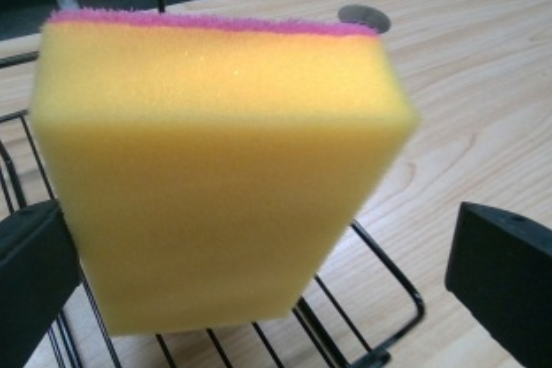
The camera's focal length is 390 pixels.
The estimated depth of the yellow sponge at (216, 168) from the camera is 0.077 metres.
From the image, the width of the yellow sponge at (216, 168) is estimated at 0.069 metres.
